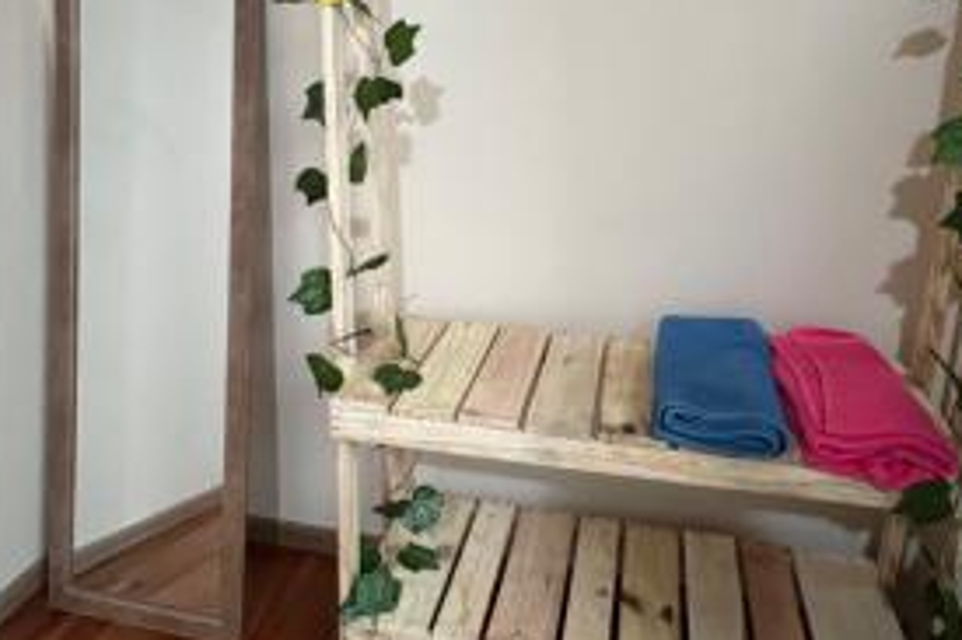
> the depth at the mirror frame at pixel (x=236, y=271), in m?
Around 1.50m
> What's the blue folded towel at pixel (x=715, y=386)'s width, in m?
Around 0.21m
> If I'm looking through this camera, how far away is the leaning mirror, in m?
Around 1.61m
